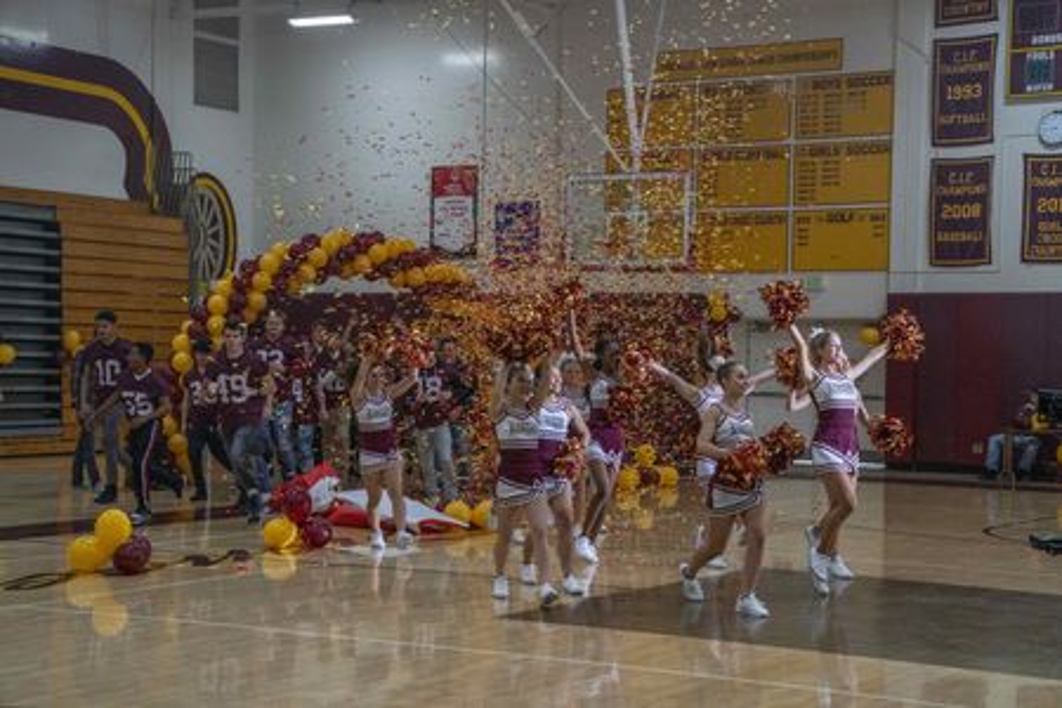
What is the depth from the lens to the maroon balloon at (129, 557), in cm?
1122.7
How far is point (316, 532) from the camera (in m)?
12.906
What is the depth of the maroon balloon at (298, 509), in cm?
1303.1
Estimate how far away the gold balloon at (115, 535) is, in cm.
1125.8
